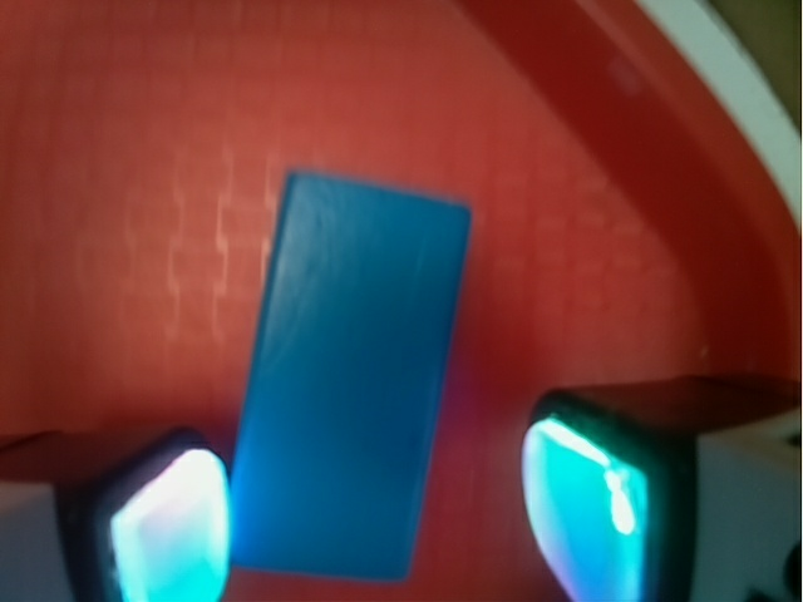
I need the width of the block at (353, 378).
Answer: Close to 3.8 centimetres.
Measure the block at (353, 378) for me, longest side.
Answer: around 7.9 centimetres
